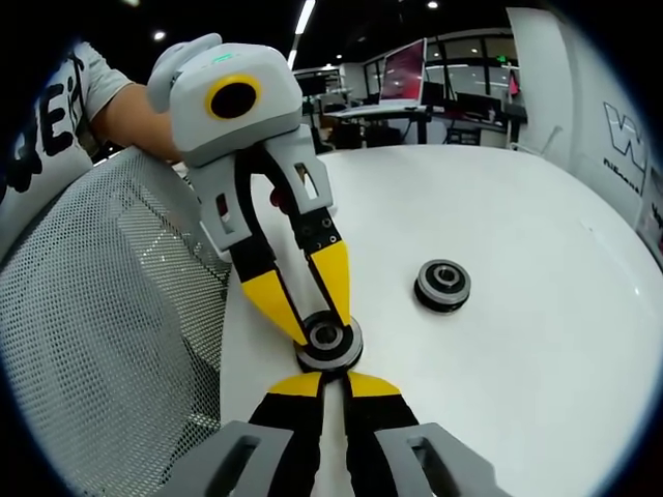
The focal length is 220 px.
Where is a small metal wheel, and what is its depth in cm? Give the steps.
Pixel: (335, 347)
Endpoints: (309, 342), (362, 342)
Apparent span = 362 − 309 = 53 px
True span ≈ 3.0 cm
Distance from the camera = focal length × true span ÷ apparent span = 220 × 3.0 ÷ 53 = 12.5 cm
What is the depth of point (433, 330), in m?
0.135
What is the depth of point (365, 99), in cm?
378.4
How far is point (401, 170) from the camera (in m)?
0.363
